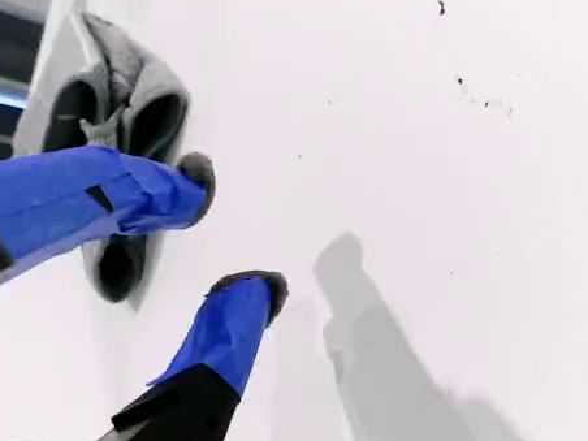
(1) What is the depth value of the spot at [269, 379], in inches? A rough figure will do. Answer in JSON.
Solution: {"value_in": 6}
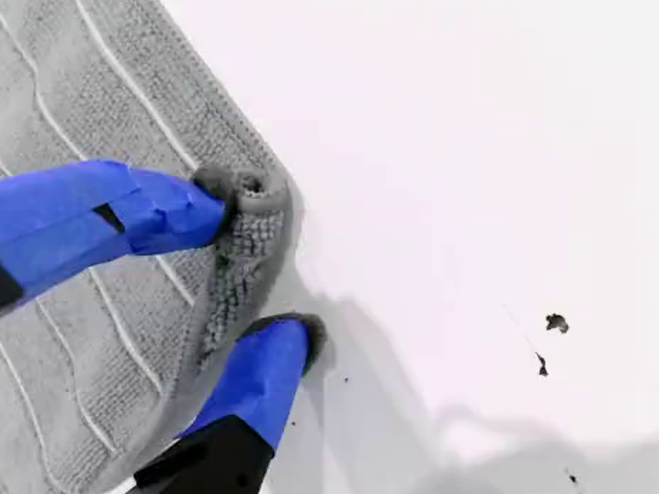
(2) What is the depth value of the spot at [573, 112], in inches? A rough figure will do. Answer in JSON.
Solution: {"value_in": 4}
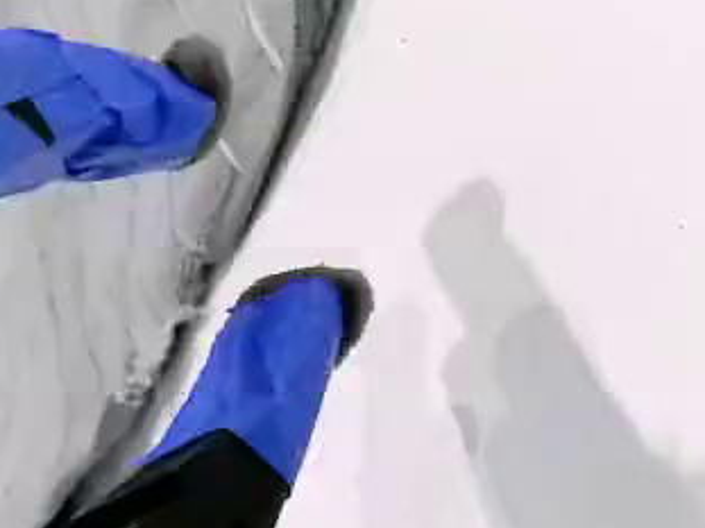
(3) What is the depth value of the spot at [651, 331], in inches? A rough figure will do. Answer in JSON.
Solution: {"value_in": 4}
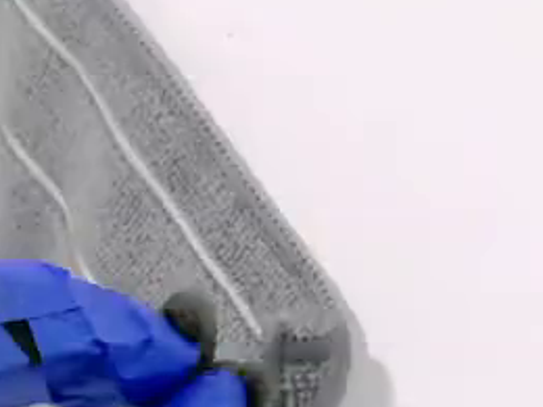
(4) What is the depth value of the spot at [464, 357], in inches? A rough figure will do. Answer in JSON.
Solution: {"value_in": 6}
